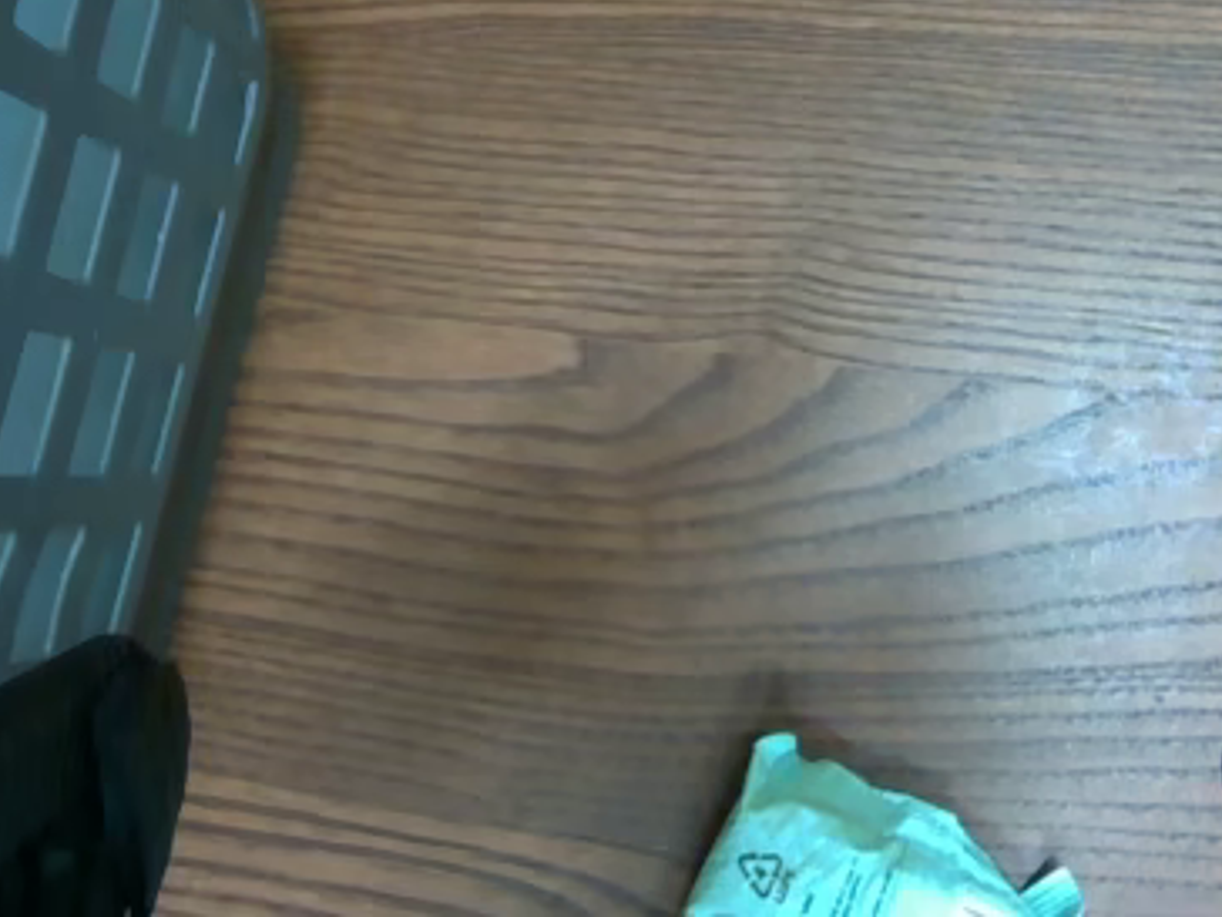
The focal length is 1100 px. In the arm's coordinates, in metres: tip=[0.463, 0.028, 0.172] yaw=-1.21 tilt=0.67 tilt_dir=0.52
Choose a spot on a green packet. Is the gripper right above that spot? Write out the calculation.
Green packet: at (834, 848)
Where the gripper would land: (778, 598)
Offset right in the image: about 0.012 m
Offset up in the image: about -0.050 m
Image right, in the arm's axes = (cos(yaw), sin(yaw)) = (cos(-1.21), sin(-1.21)) = (0.353, -0.936)
Image up, in the arm's axes = (-sin(yaw), cos(yaw)) = (0.936, 0.353)
Move = offset right * image right + offset up * image up = 0.012 * (0.353, -0.936) + (-0.050) * (0.936, 0.353) = (-0.043, -0.029) m
Target = tip + move = (0.463, 0.028) + (-0.043, -0.029) = (0.420, -0.001) m
Length of the move = sqrt((-0.043)^2 + (-0.029)^2) = 0.052 m
Lined up (within 0.02 m)? 0.052 >= 0.02, so no
